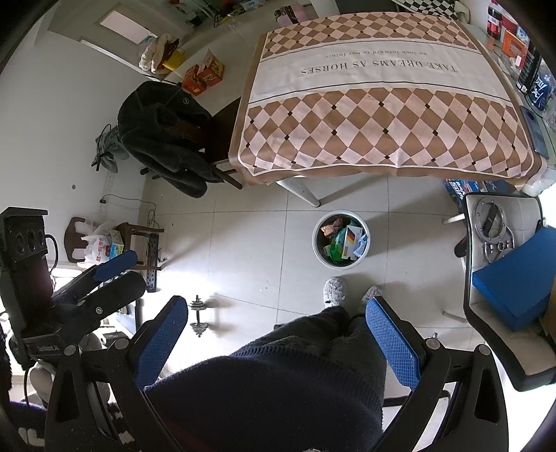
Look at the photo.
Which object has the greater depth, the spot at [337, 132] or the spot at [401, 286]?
The spot at [401, 286], I'd say.
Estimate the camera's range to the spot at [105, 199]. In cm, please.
That's 153.6 centimeters.
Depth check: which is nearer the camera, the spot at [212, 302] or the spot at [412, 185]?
It's the spot at [412, 185].
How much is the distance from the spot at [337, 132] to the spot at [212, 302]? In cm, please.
Around 136.9 centimeters.
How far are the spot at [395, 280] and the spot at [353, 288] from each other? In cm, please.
22.5 centimeters
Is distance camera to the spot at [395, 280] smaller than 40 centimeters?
No.
